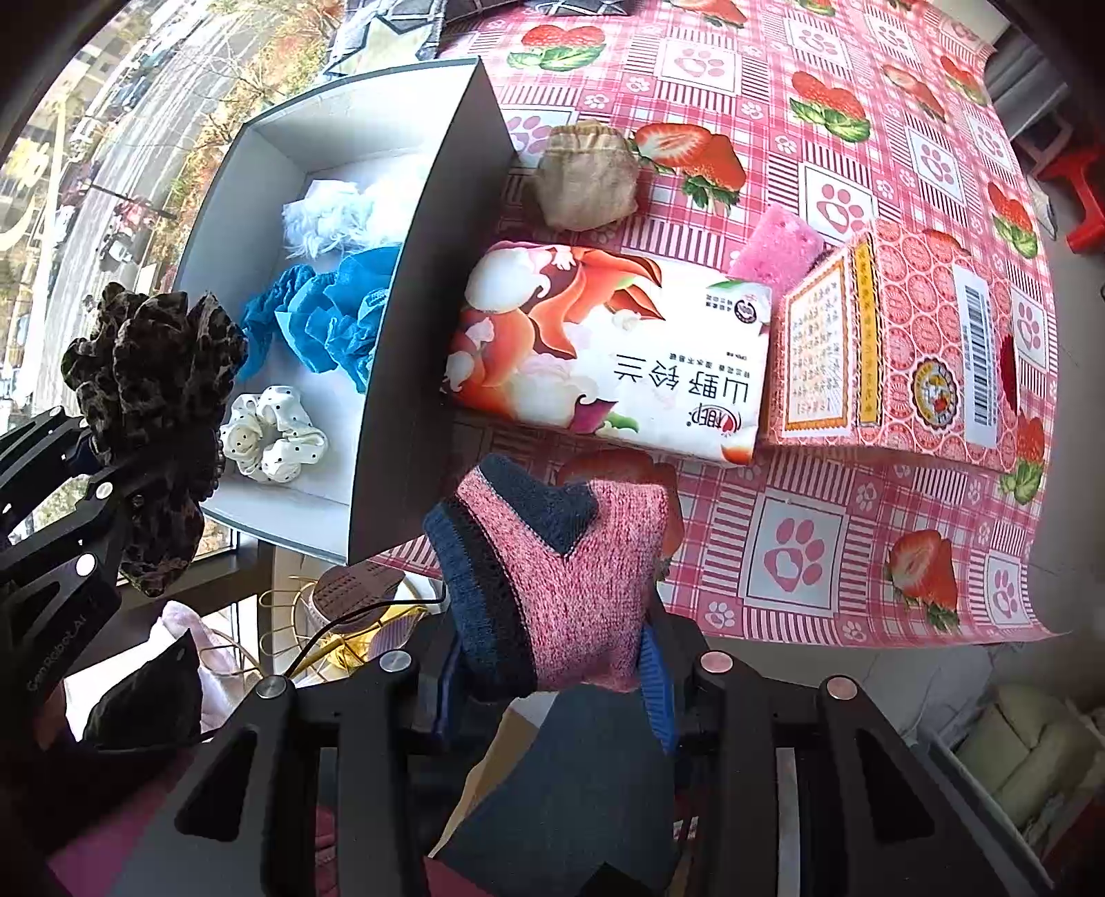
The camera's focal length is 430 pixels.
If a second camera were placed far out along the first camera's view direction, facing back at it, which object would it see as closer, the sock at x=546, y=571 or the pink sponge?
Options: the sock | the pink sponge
the pink sponge
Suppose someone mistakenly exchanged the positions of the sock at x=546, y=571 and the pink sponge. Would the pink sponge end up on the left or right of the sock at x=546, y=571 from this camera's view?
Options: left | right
left
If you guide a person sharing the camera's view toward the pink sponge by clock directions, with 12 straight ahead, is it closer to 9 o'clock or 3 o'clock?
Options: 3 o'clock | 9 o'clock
3 o'clock
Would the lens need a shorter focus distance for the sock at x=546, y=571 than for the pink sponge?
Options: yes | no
yes
